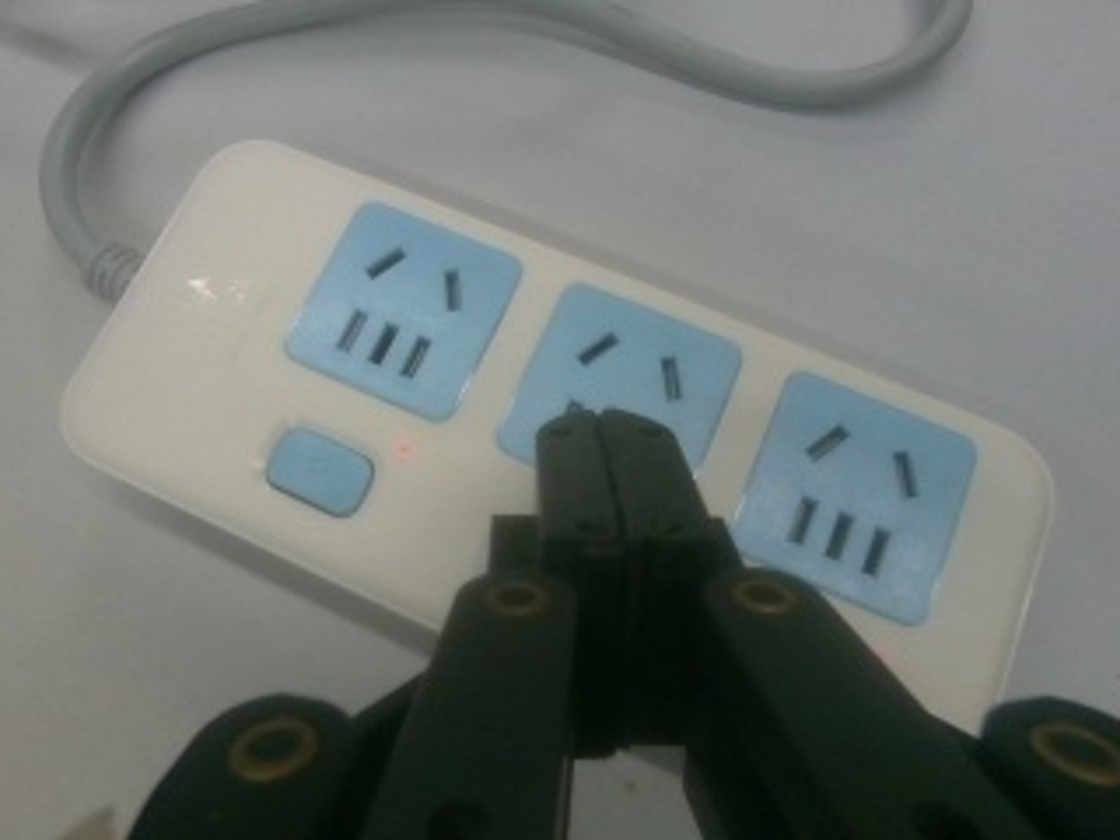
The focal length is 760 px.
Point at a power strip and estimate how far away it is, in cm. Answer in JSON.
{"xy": [348, 341], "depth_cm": 13.4}
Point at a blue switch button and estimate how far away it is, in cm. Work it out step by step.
Location: (316, 470)
Edge pixels: (276, 451), (365, 492)
Apparent size = √((365 - 276)² + (492 - 451)²) = 98 px
True size ≈ 1.7 cm
Distance from the camera = focal length × true size / apparent size = 760 × 1.7 / 98 = 13.2 cm
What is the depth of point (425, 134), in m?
0.177
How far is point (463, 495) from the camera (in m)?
0.127
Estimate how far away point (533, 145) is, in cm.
17.6
